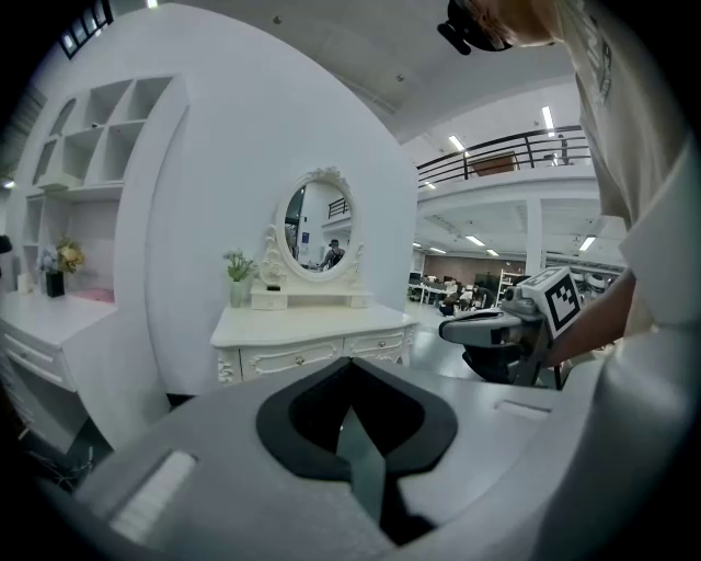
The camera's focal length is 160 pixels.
nearest pick (point (279, 277), point (378, 239)) ... point (279, 277)
nearest pick (point (355, 130), point (279, 212)) ... point (279, 212)
nearest pick (point (325, 293), point (355, 219)) ... point (325, 293)
depth at point (438, 267) ... 584.7 cm
true distance point (355, 130) to point (378, 239) ... 90.8 cm
